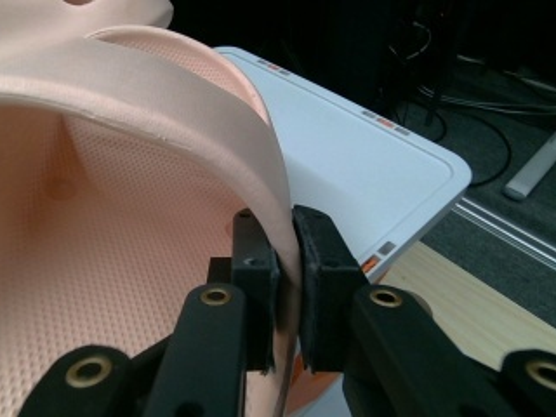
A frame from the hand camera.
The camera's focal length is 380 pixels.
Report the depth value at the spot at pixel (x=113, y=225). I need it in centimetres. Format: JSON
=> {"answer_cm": 15.6}
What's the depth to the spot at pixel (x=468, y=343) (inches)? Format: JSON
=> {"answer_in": 14.4}
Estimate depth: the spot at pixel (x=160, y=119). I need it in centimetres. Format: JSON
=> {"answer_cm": 7.4}
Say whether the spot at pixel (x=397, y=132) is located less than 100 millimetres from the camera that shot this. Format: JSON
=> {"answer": false}
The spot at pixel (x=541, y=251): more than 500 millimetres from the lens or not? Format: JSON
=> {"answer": true}
